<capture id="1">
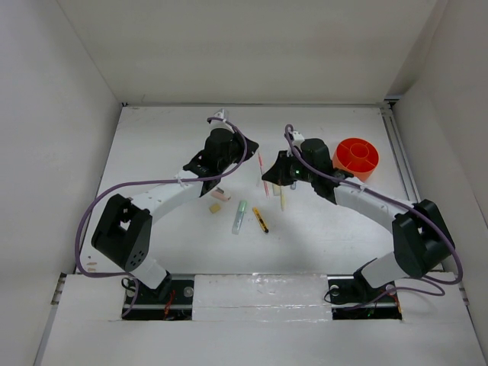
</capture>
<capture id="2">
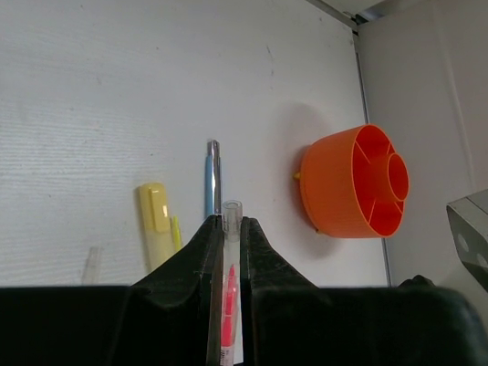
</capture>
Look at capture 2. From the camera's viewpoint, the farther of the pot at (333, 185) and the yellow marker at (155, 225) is the pot.
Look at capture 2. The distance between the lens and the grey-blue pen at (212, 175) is 0.38 metres.
